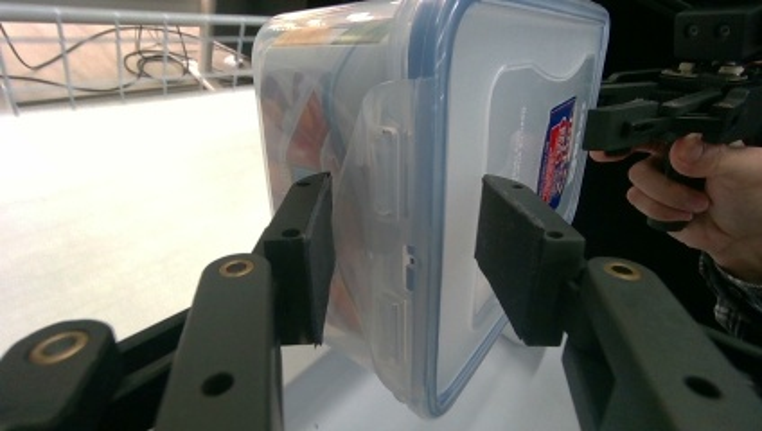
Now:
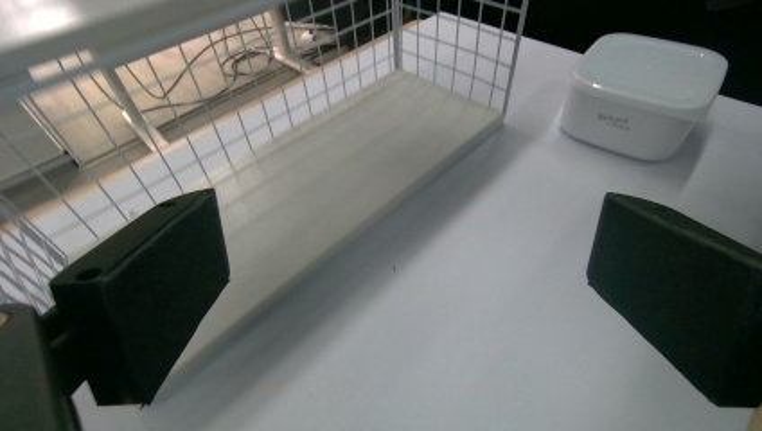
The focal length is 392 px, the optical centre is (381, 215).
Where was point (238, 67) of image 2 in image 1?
[144, 66]
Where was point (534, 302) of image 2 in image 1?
out of view
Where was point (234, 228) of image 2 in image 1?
hidden
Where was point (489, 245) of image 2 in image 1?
[397, 412]
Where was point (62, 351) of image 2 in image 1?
on the gripper
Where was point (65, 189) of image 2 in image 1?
out of view
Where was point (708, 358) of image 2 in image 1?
on the gripper
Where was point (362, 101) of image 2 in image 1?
hidden
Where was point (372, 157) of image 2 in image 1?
hidden
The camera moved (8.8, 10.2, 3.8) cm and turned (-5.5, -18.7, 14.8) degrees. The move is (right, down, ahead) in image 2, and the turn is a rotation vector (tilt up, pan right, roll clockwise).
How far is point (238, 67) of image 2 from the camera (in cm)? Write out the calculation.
In image 1: (144, 66)
Lens distortion: small
With the camera's turn undone = (144, 66) rotated by (5.5, 18.7, -14.8) degrees = (259, 90)
Disparity in y = 90 - 67 = 23 px
Pixels from centre = 90 - 215 = -125 px
Depth = (focal length × move down - pixels from centre × move ahead) / disparity = (392 × 10.2 - (-125) × 3.8) / 23 = (3998.4 - (-475)) / 23 = 4473.4 / 23 = 194.5 cm
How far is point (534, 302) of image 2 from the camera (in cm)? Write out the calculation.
In image 1: out of view, so can't triangulate
Depth by eye ≈ 27.5 cm
